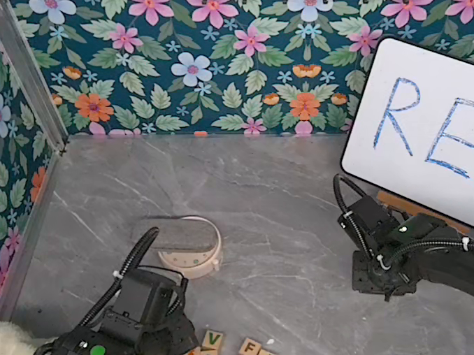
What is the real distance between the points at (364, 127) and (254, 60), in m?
0.28
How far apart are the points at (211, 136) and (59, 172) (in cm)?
37.2
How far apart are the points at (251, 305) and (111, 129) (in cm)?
58.4
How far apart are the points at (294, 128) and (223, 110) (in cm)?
17.9
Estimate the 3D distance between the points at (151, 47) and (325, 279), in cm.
59.7
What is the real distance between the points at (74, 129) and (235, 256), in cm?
55.0
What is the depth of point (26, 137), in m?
1.14
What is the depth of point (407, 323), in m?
0.94
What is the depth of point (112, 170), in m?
1.17
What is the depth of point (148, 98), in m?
1.18
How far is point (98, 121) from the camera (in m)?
1.24
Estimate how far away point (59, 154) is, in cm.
125.6
